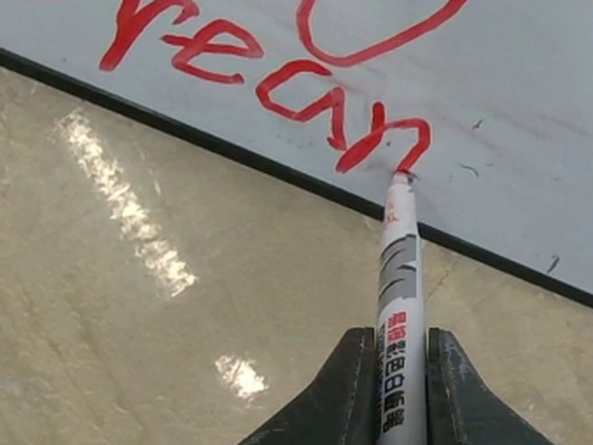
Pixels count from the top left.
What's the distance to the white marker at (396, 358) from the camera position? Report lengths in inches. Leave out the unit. 5.0
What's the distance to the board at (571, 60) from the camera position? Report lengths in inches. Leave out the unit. 6.1
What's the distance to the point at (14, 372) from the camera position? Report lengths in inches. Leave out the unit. 9.0
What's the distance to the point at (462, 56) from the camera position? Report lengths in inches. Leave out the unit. 6.3
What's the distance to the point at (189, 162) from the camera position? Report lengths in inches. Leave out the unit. 8.7
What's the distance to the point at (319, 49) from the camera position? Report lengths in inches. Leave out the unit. 6.6
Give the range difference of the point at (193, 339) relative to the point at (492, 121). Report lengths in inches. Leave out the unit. 2.2
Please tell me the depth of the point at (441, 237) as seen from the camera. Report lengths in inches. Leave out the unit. 8.3
